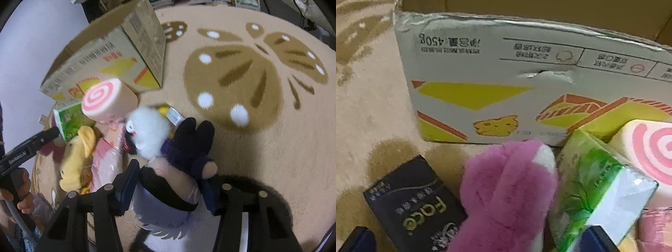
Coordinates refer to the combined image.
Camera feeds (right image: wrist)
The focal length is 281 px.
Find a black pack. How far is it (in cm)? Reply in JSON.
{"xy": [414, 215], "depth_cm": 15.4}
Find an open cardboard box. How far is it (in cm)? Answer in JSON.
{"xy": [528, 55], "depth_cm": 11.6}
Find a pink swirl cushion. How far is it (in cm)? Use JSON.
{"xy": [664, 156], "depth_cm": 14.7}
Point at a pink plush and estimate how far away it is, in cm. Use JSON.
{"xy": [500, 220], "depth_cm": 11.8}
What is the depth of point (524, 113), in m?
0.16
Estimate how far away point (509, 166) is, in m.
0.13
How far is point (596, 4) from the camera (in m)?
0.23
